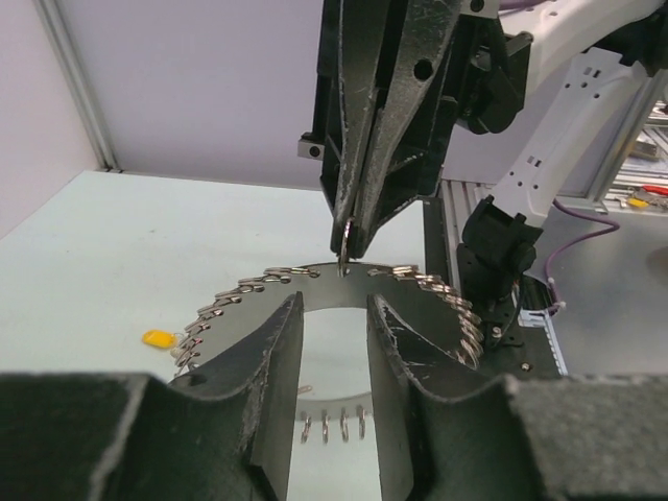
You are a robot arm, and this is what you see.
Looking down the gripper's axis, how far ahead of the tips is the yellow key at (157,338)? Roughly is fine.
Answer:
17 centimetres
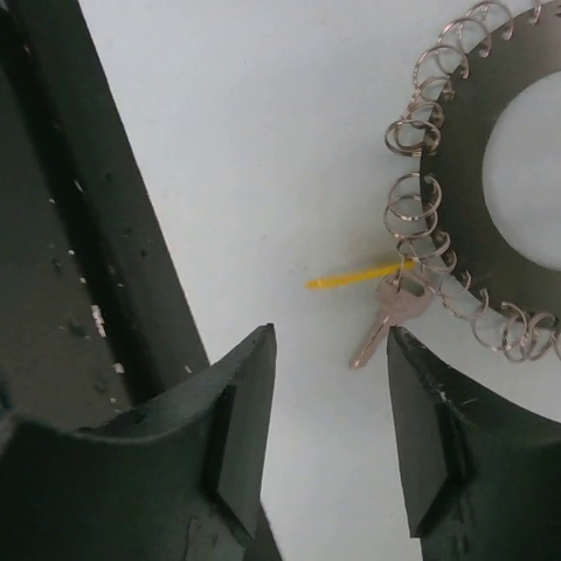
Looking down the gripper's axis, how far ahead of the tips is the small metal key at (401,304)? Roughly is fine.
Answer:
4 centimetres
